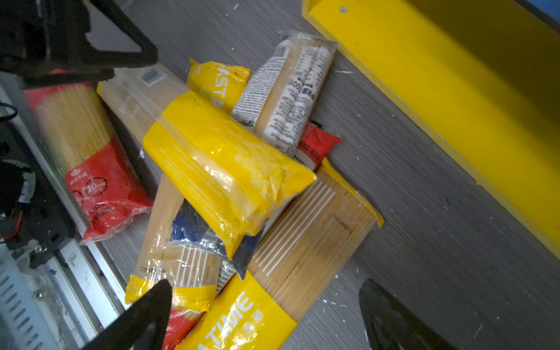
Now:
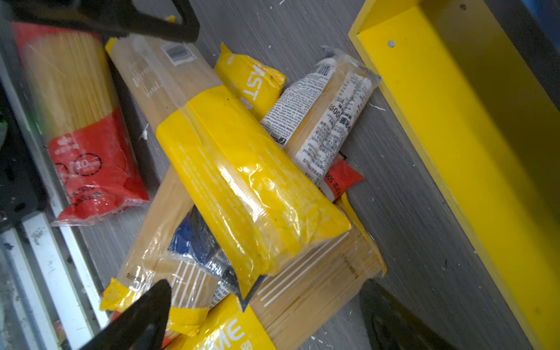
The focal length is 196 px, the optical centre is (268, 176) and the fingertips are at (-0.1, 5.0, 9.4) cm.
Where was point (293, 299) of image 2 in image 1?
[293, 264]
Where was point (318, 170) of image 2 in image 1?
[288, 140]
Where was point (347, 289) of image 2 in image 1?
[344, 246]
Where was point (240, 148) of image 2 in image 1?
[207, 135]
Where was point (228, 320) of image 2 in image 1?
[236, 295]
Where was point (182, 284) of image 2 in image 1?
[187, 267]
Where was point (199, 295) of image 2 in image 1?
[204, 275]
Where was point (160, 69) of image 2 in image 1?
[138, 93]
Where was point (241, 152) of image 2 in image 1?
[209, 138]
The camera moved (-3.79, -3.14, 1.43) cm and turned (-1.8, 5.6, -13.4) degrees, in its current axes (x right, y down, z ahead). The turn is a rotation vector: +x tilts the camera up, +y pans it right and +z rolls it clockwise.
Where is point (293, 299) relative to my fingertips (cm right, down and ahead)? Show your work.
Same point in image 1: (293, 264)
Lens distortion: small
Corrected for the turn = (293, 264) rotated by (1.8, -5.6, 13.4) degrees = (254, 258)
Disparity in y = 258 − 299 = -41 px
Pixels from centre = 258 − 176 = 82 px
Depth = (focal length × move down − pixels from centre × move ahead) / disparity = (196 × (-3.14) − 82 × 1.43) / (-41) = (-615.44 − 117.26) / (-41) = -732.7 / (-41) = 17.9 cm
Right of the camera ≈ 2.3 cm
Down from the camera ≈ 10.5 cm
Offset = (right, down, depth) − fingertips = (2.3, 10.5, 17.9) − (-0.1, 5.0, 9.4) = (2.4, 5.5, 8.5) cm
Between the fingers? no
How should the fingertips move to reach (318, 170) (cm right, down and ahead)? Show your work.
Same point in image 1: (288, 140)
Lens distortion: small
Corrected for the turn = (288, 140) rotated by (1.8, -5.6, 13.4) degrees = (277, 137)
Disparity in x = 277 − 318 = -41 px
Pixels from centre = 277 − 268 = 9 px
Depth = (focal length × move right − pixels from centre × move ahead) / disparity = (196 × (-3.79) − 9 × 1.43) / (-41) = (-742.84 − 12.87) / (-41) = -755.71 / (-41) = 18.4 cm
Right of the camera = (x − centre x) × depth / focal length = (318 − 268) × 18.4 / 196 = 4.7 cm
Down from the camera = (y − centre y) × depth / focal length = (170 − 176) × 18.4 / 196 = -0.6 cm
Offset = (right, down, depth) − fingertips = (4.7, -0.6, 18.4) − (-0.1, 5.0, 9.4) = (4.8, -5.6, 9.0) cm
Between the fingers? no
